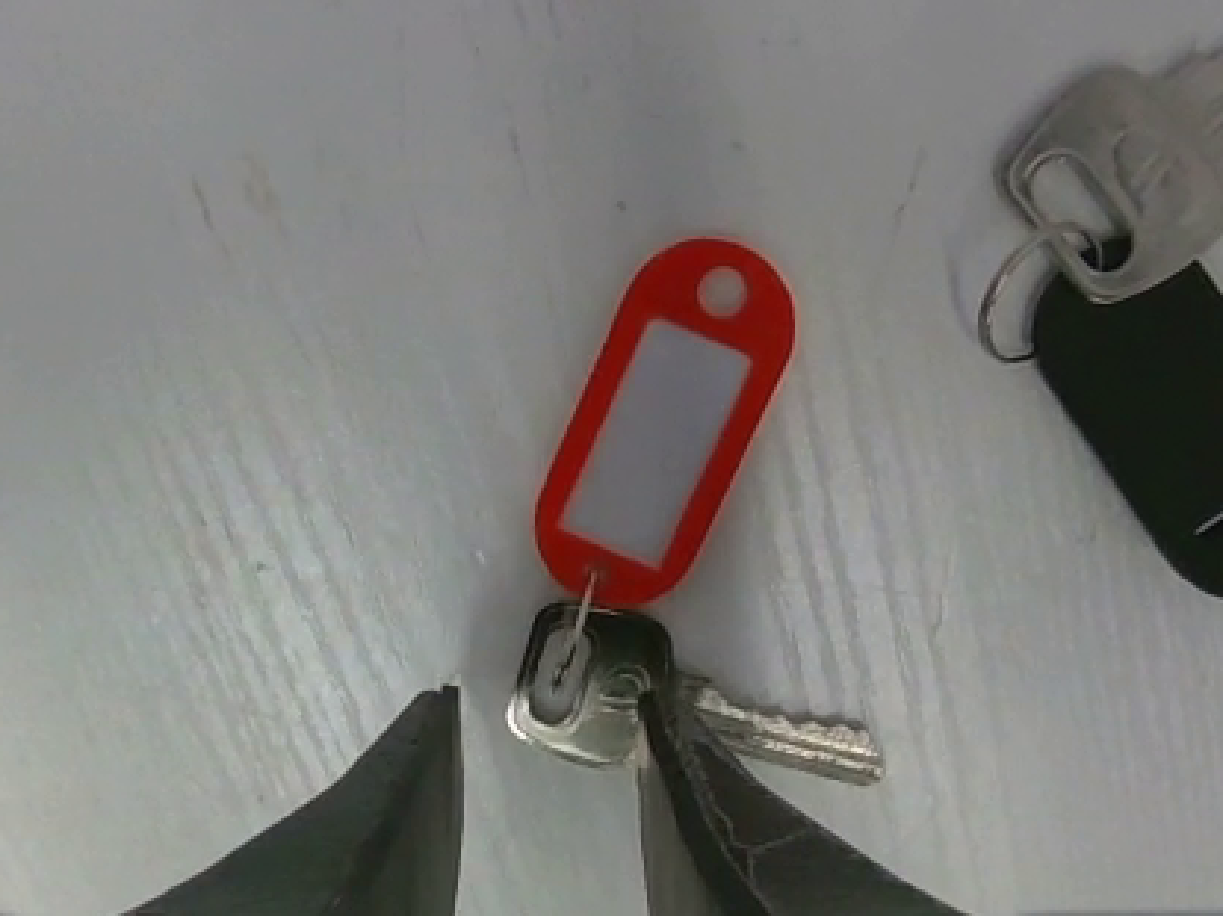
Would pushing the red tag seen at column 698, row 344 to the left, as seen from the camera, move it toward the black tag seen at column 1165, row 385? No
If this image were projected onto a thin screen and watched from in front of the screen, would the black tag seen at column 1165, row 385 appear to the left or right of the red tag seen at column 698, row 344? Right
